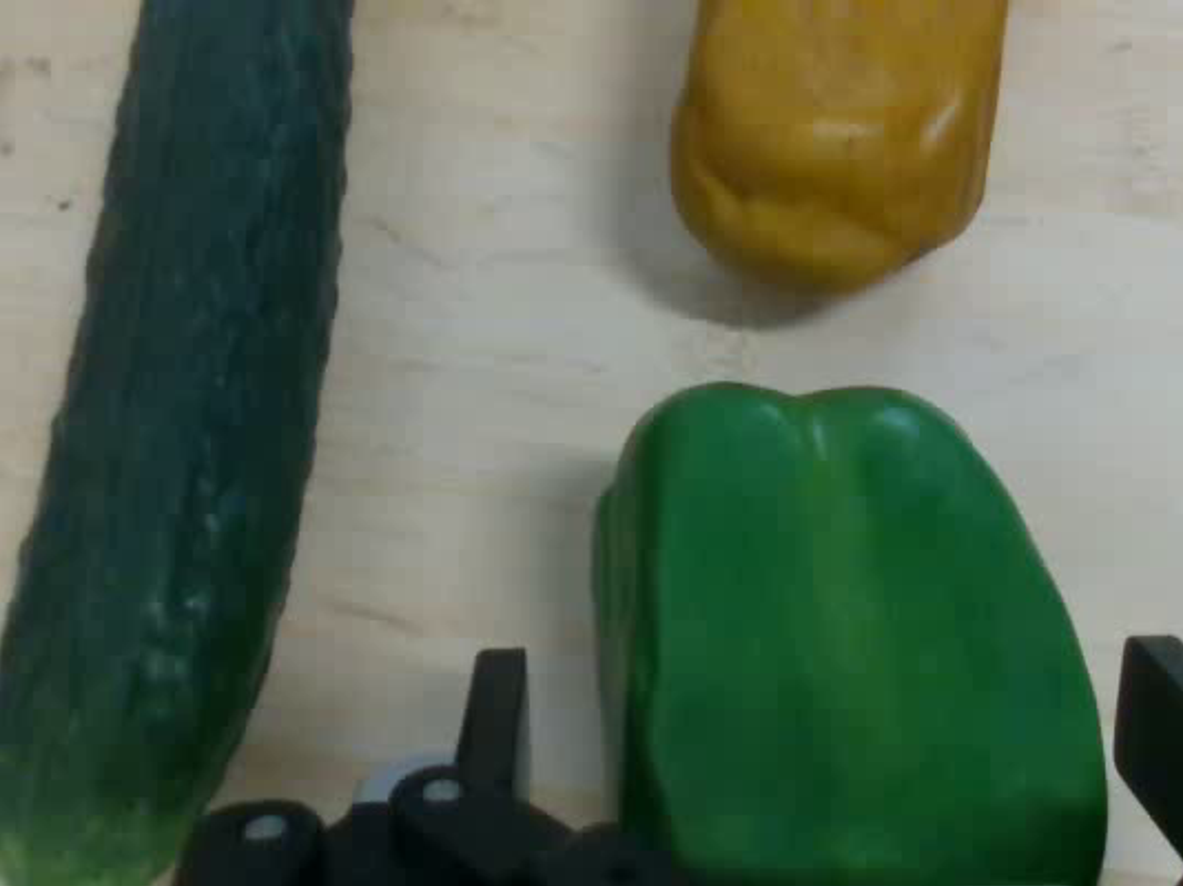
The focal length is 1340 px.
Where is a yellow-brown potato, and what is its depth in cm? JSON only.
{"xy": [840, 134], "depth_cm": 21.1}
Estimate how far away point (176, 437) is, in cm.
20.0
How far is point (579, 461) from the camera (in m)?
0.244
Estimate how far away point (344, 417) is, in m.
0.246
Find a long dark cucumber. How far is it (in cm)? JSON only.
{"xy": [182, 486], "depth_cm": 19.8}
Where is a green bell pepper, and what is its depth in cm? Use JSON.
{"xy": [845, 641], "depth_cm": 18.0}
